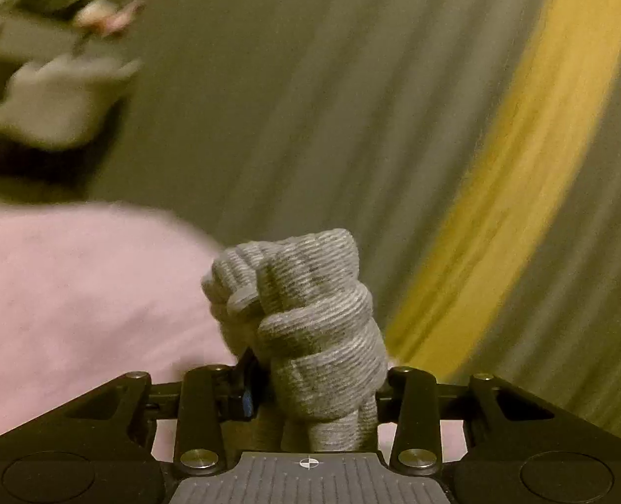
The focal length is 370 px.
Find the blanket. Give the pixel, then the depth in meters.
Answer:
(35, 306), 0.274 meters

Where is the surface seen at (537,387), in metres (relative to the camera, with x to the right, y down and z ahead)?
(0.892, 0.528, 1.161)

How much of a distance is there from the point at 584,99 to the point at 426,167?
658 mm

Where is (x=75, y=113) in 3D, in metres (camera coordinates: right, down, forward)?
(-0.805, -0.481, 1.004)

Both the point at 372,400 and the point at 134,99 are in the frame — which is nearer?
the point at 372,400

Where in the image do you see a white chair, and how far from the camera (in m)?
(54, 103), 0.921 m

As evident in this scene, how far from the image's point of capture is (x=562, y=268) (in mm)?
1047

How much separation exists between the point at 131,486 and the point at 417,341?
128.4cm

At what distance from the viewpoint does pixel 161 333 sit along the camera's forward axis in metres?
0.35

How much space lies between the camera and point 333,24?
3.520ft

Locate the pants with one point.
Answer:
(311, 311)

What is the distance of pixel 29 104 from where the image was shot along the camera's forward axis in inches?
34.10

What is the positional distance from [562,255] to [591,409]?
734 millimetres

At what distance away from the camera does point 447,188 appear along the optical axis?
3.655 ft

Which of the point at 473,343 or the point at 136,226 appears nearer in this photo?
the point at 136,226

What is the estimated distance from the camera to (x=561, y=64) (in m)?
0.91

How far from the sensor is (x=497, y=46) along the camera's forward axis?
0.96m

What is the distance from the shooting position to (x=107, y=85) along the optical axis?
101.7cm

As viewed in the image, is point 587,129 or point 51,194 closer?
point 587,129

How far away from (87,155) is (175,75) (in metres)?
0.57
